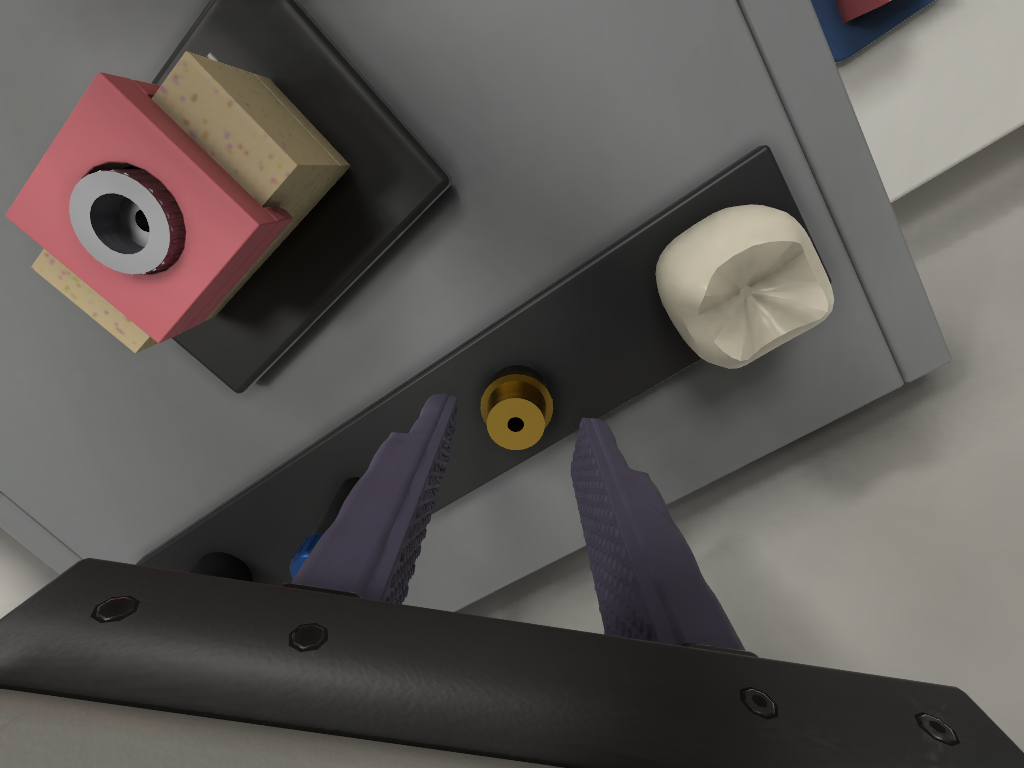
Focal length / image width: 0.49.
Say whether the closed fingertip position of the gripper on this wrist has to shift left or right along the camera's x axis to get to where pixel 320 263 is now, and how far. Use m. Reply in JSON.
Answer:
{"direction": "left", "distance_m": 0.081}

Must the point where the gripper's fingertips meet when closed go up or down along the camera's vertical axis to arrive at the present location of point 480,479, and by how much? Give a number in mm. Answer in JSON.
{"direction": "down", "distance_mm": 28}

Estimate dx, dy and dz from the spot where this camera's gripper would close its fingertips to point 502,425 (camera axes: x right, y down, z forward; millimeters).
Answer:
(-5, -3, 8)

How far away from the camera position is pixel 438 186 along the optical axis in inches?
8.02

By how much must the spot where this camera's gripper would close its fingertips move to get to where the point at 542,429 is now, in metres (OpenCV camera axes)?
(0.011, -0.001, 0.009)

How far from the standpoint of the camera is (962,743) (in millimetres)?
67

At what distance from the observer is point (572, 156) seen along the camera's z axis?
0.697 ft

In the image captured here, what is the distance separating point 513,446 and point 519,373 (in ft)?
0.103

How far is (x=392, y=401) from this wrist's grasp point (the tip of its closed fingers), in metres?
0.072

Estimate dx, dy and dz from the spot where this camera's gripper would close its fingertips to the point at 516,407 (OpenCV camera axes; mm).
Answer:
(1, -11, 5)

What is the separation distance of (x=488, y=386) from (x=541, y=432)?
0.031m

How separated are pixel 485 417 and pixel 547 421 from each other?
0.028 meters

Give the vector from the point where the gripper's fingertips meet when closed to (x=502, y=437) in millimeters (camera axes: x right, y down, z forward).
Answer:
(-5, 2, 11)

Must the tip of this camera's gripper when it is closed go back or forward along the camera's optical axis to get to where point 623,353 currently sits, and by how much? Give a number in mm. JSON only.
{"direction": "forward", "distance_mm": 28}

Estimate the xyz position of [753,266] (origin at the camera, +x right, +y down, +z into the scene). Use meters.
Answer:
(0.082, -0.040, 0.177)

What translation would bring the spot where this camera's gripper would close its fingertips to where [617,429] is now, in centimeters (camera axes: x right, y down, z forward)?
(5.1, 0.2, 5.2)

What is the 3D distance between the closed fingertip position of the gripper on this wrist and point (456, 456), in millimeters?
61

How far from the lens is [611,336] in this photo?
23.3 centimetres

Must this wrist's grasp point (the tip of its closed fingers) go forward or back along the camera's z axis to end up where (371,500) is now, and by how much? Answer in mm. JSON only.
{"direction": "back", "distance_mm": 88}

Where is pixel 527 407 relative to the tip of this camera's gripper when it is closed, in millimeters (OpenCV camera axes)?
(5, -11, 5)
